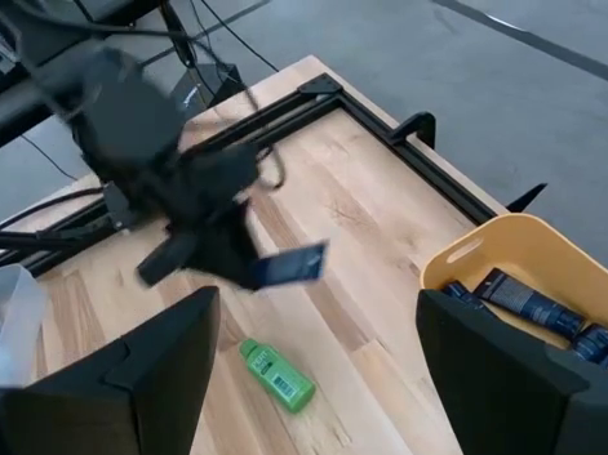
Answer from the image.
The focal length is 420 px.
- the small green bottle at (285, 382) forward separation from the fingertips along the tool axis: 271 mm
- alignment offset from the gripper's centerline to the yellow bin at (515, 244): right by 248 mm, down by 116 mm
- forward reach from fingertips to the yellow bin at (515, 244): 330 mm
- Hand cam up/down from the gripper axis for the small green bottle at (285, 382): down
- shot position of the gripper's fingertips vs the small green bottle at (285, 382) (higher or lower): higher
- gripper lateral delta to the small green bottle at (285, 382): left by 5 mm
